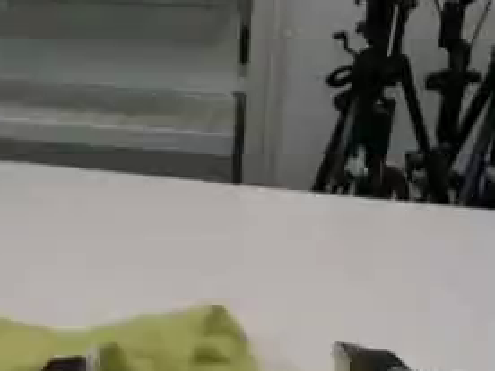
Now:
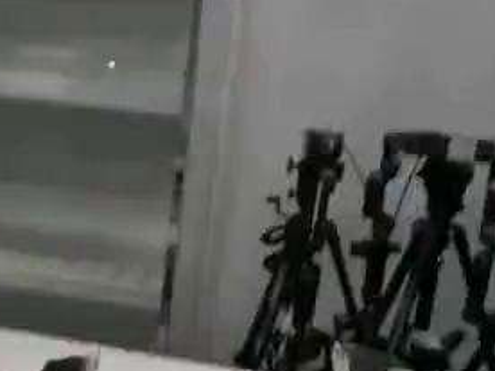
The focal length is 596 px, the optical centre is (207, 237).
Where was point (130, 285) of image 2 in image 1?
[200, 133]
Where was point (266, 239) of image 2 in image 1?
[332, 81]
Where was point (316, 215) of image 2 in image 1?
[390, 49]
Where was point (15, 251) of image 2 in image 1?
[79, 109]
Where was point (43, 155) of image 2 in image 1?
[95, 7]
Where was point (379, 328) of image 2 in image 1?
[453, 164]
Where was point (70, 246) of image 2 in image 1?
[132, 101]
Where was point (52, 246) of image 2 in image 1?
[115, 102]
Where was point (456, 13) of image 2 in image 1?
out of view
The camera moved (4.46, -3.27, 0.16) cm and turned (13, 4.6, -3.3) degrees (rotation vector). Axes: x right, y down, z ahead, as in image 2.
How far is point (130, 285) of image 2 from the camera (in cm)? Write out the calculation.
Same point in image 1: (200, 133)
Lens distortion: small
Without the rotation = (200, 133) rotated by (-13, -4.6, 3.3) degrees = (154, 268)
Shift in x = 154 - 130 = 24 px
Pixels from centre = 154 - 207 = -53 px
Depth = (focal length · move right - pixels from centre · move ahead) / shift = (596 · 4.46 - (-53) · 0.16) / 24 = (2658.16 - (-8.48)) / 24 = 2666.64 / 24 = 111.1 cm
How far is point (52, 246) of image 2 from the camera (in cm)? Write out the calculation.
Same point in image 1: (115, 102)
Lens distortion: small
Without the rotation = (115, 102) rotated by (-13, -4.6, 3.3) degrees = (72, 232)
Shift in x = 72 - 52 = 20 px
Pixels from centre = 72 - 207 = -135 px
Depth = (focal length · move right - pixels from centre · move ahead) / shift = (596 · 4.46 - (-135) · 0.16) / 20 = (2658.16 - (-21.6)) / 20 = 2679.76 / 20 = 134.0 cm
